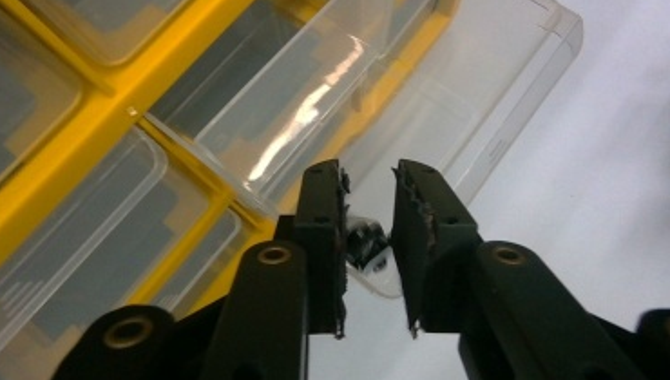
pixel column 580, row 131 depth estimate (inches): 13.0
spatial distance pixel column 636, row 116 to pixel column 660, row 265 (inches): 4.9
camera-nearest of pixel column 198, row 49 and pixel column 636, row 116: pixel column 198, row 49
